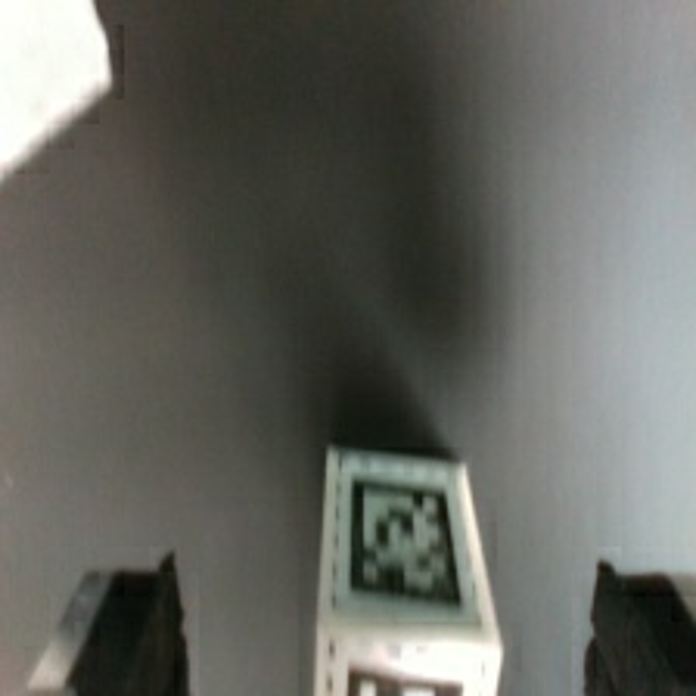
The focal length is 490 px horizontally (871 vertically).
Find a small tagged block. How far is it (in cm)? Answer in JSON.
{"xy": [408, 607], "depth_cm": 8.6}
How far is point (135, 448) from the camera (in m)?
0.110
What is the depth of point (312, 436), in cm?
10.8
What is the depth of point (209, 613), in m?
0.121
